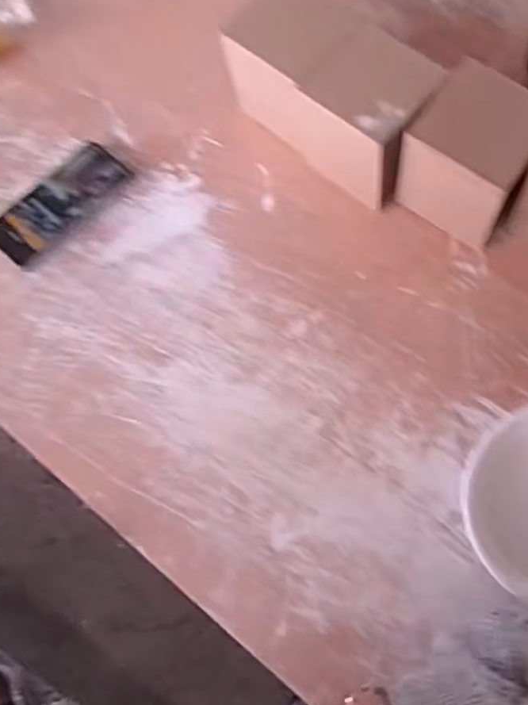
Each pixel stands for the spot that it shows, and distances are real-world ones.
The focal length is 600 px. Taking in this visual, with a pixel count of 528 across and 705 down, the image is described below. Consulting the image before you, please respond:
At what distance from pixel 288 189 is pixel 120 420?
0.314 meters

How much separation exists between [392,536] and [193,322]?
0.986 ft

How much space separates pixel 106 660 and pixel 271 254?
3.310 ft

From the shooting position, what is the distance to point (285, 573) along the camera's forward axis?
21.30 inches

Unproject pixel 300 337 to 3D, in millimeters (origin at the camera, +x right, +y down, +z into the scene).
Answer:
(43, -13, 624)

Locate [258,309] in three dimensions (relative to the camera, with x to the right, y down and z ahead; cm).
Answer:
(0.0, -4.2, 64.4)

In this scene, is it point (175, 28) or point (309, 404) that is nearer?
point (309, 404)

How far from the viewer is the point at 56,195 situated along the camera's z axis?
0.730 meters

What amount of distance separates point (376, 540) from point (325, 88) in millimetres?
438

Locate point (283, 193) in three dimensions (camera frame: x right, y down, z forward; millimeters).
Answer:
(28, -178, 697)

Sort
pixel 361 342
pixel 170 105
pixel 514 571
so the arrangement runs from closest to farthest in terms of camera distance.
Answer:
pixel 514 571, pixel 361 342, pixel 170 105

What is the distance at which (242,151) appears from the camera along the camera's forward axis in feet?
2.390

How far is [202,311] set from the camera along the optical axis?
65.7cm

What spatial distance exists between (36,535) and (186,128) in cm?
96.9

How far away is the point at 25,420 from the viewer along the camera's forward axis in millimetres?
635

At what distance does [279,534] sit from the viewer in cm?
55.6

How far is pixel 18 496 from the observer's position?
138.4cm

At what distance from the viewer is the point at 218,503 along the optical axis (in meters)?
0.581

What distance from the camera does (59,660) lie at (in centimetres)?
127.7

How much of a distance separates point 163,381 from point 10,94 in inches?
17.12

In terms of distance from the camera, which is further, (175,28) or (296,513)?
(175,28)

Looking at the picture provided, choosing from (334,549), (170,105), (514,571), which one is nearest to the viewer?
(514,571)
